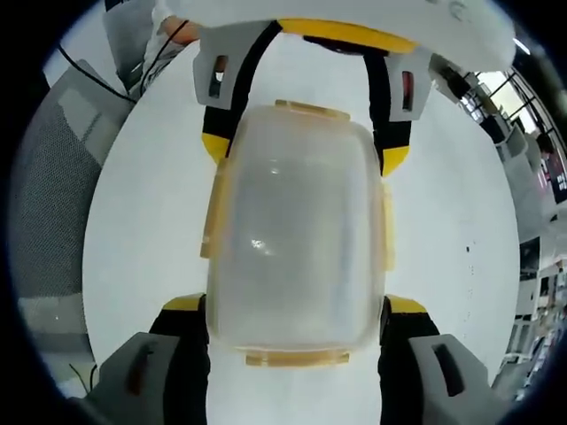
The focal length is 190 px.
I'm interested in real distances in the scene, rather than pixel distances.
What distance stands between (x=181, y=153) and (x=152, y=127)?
8.1 centimetres

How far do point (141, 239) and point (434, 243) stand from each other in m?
0.370

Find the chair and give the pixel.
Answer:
(45, 194)

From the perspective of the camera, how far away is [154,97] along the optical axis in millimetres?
202

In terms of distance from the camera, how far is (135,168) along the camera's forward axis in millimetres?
171

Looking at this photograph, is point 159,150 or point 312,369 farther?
point 159,150

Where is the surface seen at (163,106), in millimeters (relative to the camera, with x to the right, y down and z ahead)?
(-191, -163, 199)

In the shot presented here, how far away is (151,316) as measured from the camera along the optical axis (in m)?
0.136

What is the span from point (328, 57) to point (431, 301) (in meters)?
0.483

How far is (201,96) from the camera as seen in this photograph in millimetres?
80

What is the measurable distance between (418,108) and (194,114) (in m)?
0.247

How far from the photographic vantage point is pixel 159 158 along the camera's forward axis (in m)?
0.179

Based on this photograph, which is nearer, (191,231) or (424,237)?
(191,231)

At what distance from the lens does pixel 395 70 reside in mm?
55

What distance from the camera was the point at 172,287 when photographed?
14.9cm

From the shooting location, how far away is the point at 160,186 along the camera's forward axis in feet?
0.563

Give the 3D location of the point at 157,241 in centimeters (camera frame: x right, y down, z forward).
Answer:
(-13.7, 2.7, 15.7)

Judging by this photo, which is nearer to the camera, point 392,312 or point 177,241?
point 392,312
